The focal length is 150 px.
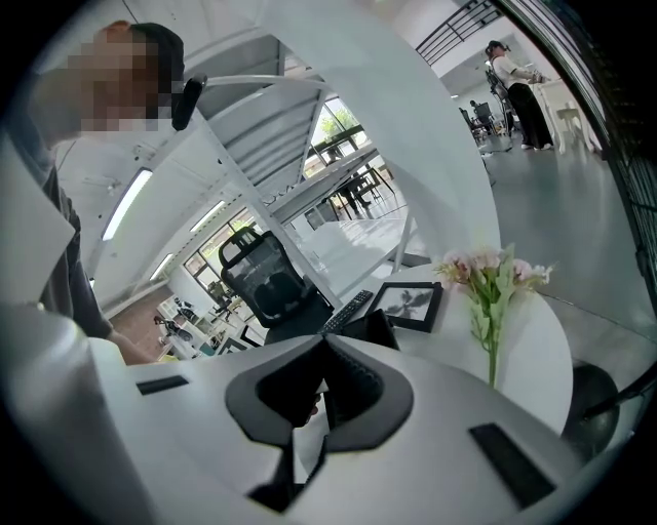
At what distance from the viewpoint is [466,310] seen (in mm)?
213

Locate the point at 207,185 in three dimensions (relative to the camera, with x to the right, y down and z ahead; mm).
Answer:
(-2804, -1743, 2848)

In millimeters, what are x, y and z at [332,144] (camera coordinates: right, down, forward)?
(93, -3291, 3789)

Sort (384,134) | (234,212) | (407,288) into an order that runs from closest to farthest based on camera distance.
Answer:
(407,288) → (384,134) → (234,212)

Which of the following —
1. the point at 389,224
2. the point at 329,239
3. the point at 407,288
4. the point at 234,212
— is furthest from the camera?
the point at 234,212

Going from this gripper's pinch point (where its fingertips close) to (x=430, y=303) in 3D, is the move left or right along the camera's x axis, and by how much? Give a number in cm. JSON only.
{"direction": "right", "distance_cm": 20.5}

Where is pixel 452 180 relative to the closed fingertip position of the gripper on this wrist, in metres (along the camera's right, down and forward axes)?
(0.342, -0.268, 0.221)

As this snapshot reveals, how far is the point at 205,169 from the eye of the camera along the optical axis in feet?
7.71

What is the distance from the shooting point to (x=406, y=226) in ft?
2.02

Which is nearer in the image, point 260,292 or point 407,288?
point 407,288

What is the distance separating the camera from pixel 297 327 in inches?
35.72

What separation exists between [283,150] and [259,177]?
334mm

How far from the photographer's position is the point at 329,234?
1.61m

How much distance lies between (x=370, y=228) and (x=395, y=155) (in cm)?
62.7

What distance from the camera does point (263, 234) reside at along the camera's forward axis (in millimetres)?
1059

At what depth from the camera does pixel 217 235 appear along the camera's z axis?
440.8 cm

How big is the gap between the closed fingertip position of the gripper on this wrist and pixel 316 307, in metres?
0.92

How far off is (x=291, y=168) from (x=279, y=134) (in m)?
0.72

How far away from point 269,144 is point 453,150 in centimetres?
99.3

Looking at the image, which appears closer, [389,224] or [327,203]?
[389,224]

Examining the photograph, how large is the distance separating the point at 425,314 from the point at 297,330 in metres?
0.80

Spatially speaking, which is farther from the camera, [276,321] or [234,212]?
[234,212]

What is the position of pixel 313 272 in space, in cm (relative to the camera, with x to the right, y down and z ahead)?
(-5.3, 4.3, 53.9)

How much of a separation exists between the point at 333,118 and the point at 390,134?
4920 mm

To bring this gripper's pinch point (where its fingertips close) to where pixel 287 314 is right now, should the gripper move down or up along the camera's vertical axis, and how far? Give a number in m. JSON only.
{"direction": "down", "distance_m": 0.335}

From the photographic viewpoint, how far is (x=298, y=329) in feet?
2.92

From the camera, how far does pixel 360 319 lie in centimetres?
22.7
